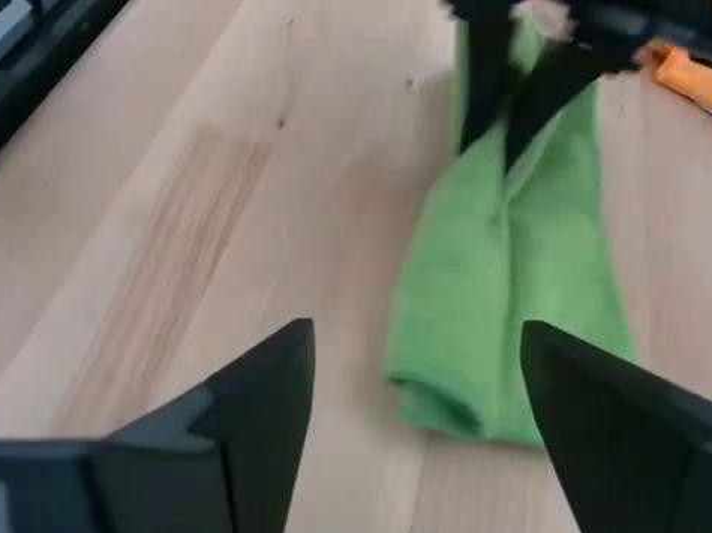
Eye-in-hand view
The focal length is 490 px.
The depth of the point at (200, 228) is 0.194 metres.
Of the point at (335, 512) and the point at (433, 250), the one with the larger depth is the point at (433, 250).
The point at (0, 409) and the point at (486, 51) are 0.205 metres apart.
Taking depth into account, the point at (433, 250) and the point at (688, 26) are 0.115 metres apart.
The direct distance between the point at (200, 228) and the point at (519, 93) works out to 0.140 metres.
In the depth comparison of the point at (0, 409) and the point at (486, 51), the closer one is the point at (0, 409).
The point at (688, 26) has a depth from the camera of 0.162 metres.
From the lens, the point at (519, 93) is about 0.197 metres away.
